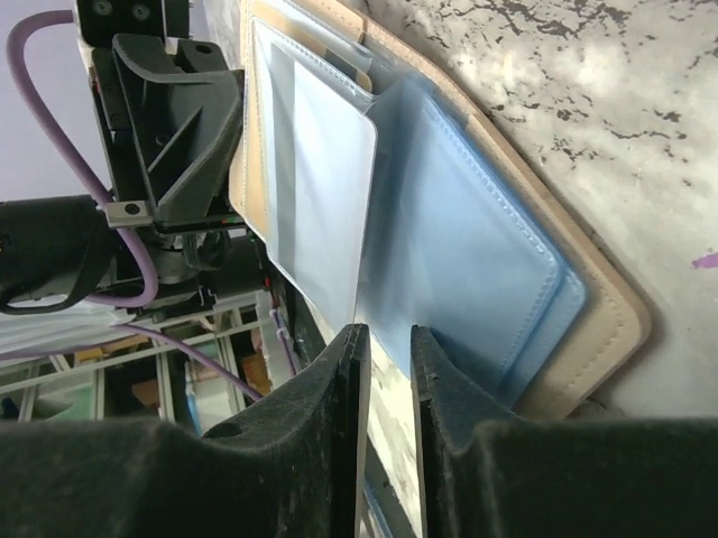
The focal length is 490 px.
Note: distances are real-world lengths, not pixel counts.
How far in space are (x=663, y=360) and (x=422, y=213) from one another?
69 millimetres

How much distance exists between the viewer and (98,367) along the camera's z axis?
2724mm

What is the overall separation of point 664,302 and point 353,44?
105mm

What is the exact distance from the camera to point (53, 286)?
0.290 m

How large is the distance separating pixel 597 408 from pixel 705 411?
2.5cm

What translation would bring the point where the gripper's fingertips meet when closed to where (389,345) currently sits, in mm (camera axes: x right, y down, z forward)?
(1, 7, 18)

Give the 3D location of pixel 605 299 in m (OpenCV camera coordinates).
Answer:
(0.043, 0.005, 0.081)

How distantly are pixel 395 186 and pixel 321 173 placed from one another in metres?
0.026

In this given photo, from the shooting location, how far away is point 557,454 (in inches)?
1.19

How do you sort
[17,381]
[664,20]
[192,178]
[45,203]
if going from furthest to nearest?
[17,381] → [45,203] → [192,178] → [664,20]

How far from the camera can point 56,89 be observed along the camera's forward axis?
25.06 inches

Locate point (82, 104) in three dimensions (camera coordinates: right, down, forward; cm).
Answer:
(-35.2, -21.0, 65.6)

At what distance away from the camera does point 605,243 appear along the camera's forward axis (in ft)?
0.267

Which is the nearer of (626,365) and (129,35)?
(626,365)

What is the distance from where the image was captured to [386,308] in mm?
161

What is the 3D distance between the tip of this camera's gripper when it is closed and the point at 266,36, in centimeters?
9.9

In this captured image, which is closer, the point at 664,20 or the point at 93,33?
the point at 664,20

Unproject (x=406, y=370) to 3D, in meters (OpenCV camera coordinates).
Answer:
(0.016, 0.034, 0.164)

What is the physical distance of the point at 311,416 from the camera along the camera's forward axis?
3.13 inches

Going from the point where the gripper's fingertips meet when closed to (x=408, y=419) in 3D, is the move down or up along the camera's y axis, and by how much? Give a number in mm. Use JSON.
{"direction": "down", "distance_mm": 48}

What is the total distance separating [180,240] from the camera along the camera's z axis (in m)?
0.293

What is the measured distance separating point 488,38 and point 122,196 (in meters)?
0.201

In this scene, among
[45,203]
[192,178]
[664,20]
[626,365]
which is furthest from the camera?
[45,203]

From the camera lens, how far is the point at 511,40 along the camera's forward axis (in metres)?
0.093

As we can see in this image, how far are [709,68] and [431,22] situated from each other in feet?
0.249

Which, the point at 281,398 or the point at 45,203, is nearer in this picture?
the point at 281,398

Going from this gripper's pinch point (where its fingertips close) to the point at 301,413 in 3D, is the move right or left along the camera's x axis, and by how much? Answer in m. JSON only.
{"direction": "left", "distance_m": 0.019}
